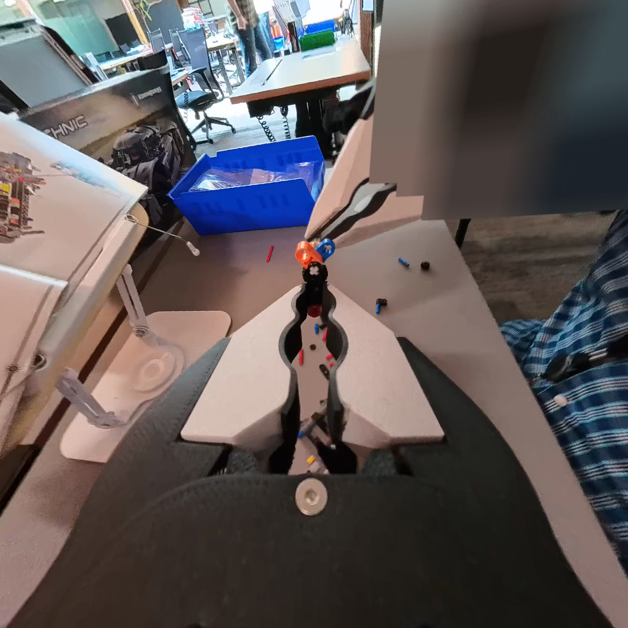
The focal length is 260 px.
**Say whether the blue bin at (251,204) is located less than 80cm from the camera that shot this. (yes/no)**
yes

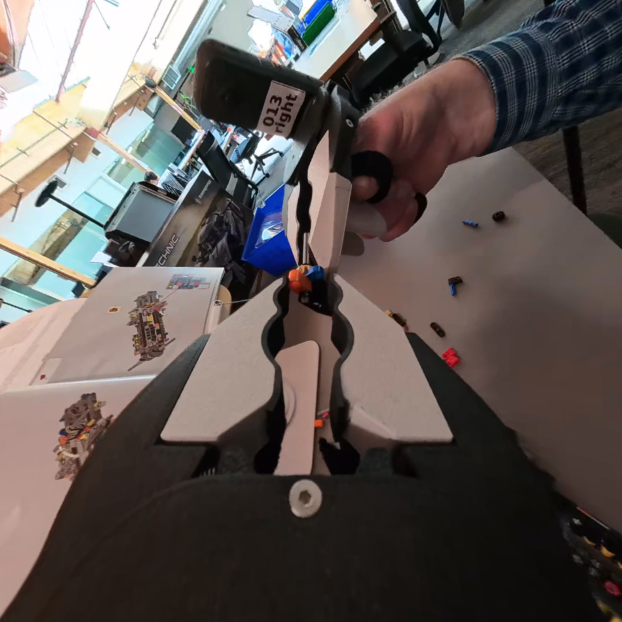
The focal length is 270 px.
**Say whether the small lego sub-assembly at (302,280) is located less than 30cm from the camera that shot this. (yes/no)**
yes

